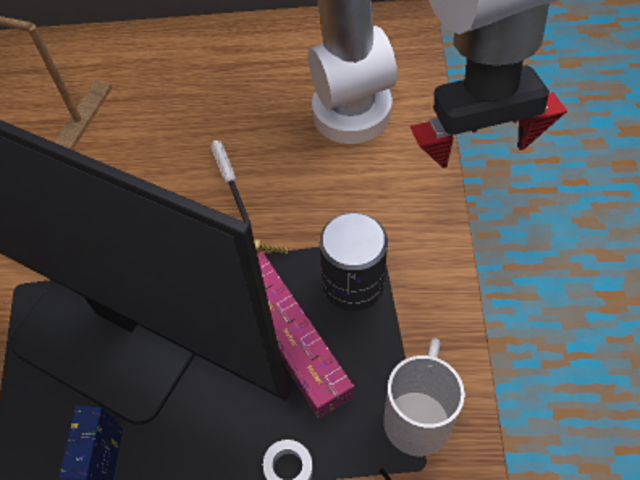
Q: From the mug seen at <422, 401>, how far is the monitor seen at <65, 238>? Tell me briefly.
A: Just about 42.1 cm.
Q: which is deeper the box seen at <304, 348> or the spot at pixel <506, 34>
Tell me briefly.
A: The box seen at <304, 348> is more distant.
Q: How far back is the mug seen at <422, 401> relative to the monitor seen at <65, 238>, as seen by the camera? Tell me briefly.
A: The mug seen at <422, 401> sits 17.6 cm further back.
